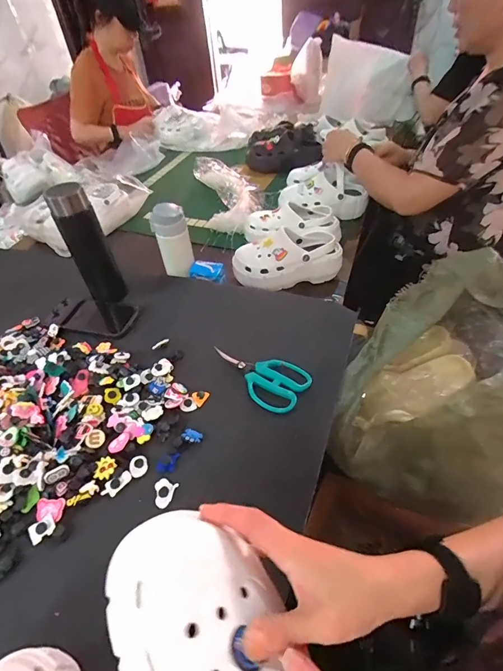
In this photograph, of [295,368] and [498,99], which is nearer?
[295,368]

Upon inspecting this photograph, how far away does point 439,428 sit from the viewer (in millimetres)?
566

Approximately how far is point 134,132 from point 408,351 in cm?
145.5

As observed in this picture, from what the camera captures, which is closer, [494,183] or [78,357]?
[78,357]

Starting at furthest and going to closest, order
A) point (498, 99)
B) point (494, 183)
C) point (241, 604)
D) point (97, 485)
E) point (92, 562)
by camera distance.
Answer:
point (494, 183), point (498, 99), point (97, 485), point (92, 562), point (241, 604)

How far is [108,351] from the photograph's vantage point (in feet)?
1.894

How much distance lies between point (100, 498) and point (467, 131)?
0.868 meters

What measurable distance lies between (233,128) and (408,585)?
5.907ft

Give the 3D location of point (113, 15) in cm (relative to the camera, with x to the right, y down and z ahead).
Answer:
(-56.0, -129.5, 145.9)

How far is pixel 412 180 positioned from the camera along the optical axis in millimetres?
806

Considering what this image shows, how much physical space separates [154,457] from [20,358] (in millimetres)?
300

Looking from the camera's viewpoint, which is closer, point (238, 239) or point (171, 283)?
point (171, 283)

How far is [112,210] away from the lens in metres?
1.087

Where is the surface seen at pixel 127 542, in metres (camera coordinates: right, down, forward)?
(-0.096, 0.160, 0.278)

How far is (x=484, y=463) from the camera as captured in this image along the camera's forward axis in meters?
0.597

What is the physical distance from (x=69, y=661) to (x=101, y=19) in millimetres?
2016

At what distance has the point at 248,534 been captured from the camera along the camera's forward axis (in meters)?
0.277

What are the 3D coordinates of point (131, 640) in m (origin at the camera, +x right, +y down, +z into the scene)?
(-0.080, 0.204, 0.240)

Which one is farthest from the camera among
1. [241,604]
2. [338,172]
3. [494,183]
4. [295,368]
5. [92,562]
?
[338,172]

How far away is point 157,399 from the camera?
1.655 ft

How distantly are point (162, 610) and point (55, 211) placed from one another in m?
0.553

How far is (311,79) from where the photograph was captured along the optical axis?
2005 millimetres

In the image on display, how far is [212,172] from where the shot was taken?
1295 millimetres
